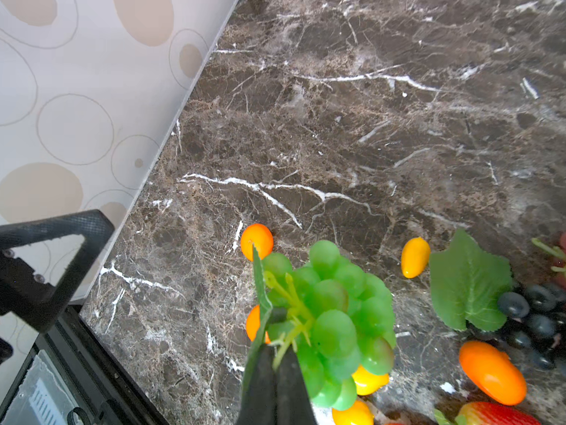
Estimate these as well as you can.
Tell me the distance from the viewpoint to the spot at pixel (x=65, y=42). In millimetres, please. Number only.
350
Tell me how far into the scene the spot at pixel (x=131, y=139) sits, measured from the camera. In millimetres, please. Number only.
472
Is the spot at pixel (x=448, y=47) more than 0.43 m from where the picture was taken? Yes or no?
no
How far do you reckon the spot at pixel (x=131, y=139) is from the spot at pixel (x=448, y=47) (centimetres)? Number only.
52.3
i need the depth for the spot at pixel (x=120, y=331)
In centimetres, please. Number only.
38.6
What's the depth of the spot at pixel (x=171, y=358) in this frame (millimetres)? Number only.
341
